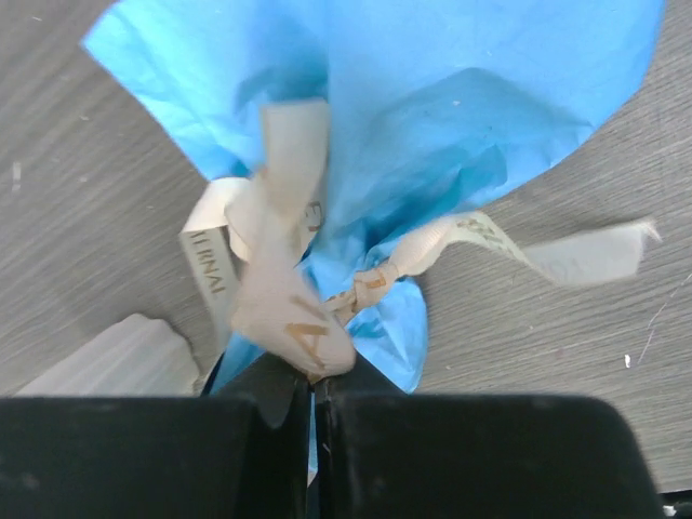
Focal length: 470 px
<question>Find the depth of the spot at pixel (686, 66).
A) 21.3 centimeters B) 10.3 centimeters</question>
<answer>A)</answer>
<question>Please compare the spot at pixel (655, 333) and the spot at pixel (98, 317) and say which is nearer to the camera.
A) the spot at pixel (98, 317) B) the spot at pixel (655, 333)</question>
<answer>B)</answer>
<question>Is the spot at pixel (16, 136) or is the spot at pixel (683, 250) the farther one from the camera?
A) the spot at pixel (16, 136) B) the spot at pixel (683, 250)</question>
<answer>A)</answer>
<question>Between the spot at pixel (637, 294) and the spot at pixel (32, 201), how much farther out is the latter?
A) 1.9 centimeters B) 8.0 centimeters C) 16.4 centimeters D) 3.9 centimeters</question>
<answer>B)</answer>
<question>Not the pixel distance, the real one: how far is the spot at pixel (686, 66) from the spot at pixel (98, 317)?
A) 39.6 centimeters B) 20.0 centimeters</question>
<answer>A)</answer>
